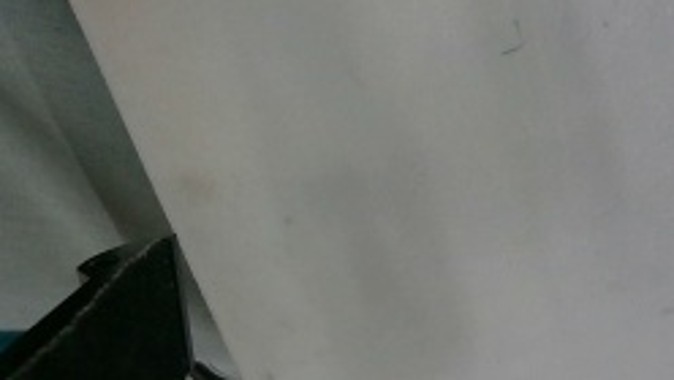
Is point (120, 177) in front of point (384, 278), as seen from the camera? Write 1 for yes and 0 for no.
0
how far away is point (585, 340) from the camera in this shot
15.4 cm
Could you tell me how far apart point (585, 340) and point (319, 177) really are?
8.5 cm
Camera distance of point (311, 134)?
15.3 cm
